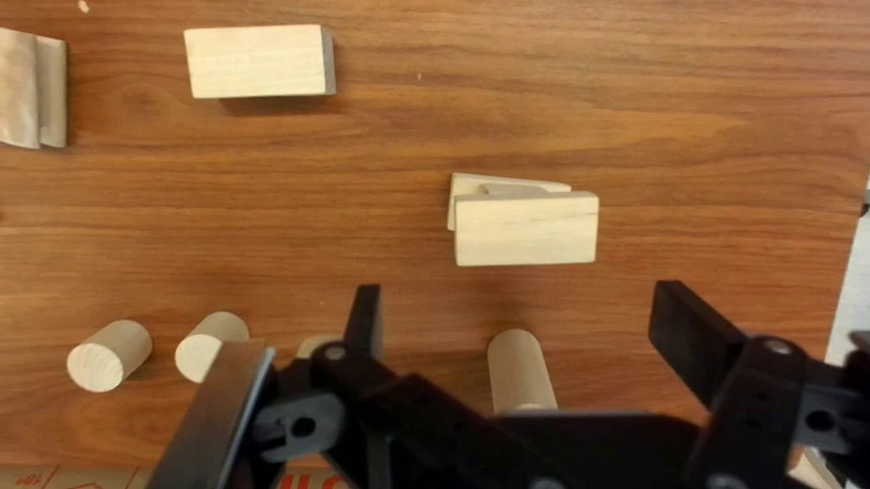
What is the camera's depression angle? 75°.
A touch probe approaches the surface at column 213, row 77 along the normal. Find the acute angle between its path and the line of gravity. 1°.
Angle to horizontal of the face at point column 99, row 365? 1°.
